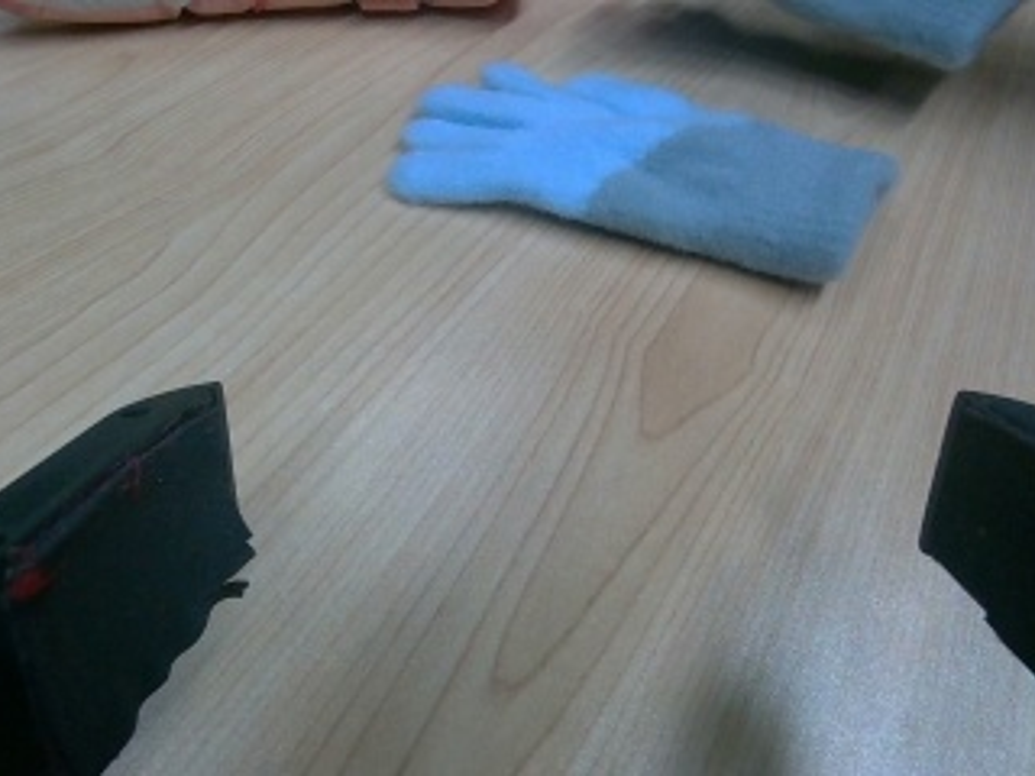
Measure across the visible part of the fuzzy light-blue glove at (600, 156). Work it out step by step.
Physical size ≈ 13.1 cm
Edge pixels: (415, 119), (871, 212)
Size in the image = sqrt((871 - 415)^2 + (212 - 119)^2) = 465 px
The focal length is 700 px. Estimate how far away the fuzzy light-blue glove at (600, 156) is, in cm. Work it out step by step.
Distance from the camera = focal length * physical size / size in the image = 700 * 13.1 / 465 = 19.7 cm
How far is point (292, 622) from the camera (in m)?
0.118
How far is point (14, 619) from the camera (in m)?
0.056
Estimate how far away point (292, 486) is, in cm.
13.5
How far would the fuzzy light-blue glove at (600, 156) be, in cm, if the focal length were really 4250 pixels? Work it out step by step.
Distance from the camera = focal length * physical size / size in the image = 4250 * 13.1 / 465 = 119.7 cm
